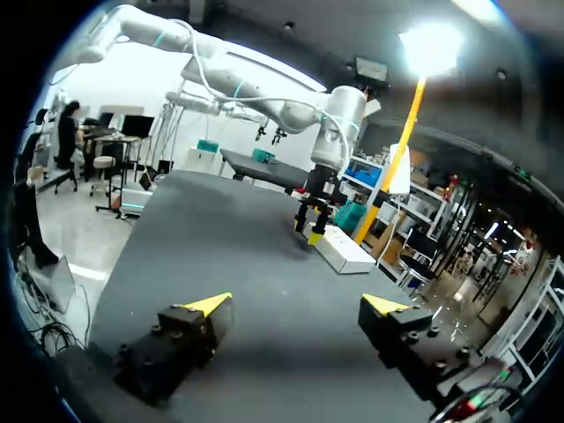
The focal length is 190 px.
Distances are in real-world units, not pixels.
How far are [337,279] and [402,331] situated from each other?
14.63 inches

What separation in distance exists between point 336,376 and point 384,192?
74.4 centimetres

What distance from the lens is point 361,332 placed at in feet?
0.91

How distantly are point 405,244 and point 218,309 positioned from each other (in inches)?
66.90

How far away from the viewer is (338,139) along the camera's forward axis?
0.39m

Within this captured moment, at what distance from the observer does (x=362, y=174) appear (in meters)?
2.99

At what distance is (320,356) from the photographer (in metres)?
0.21

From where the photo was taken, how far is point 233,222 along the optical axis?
1.545 feet

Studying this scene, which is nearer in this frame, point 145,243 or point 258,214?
point 145,243

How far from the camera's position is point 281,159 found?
326.2 cm

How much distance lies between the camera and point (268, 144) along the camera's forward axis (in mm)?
3016

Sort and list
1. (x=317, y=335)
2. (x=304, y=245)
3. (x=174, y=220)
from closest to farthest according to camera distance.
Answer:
1. (x=317, y=335)
2. (x=174, y=220)
3. (x=304, y=245)

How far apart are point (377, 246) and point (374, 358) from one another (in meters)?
2.42

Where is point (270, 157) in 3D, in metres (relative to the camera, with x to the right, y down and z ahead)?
(-0.319, -0.892, 2.264)

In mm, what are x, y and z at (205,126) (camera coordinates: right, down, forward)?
(-1423, -1595, 2394)

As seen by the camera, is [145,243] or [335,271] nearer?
[145,243]

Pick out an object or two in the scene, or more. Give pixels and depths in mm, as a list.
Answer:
- distant box [344, 251]: 466 mm

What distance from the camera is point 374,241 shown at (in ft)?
8.92
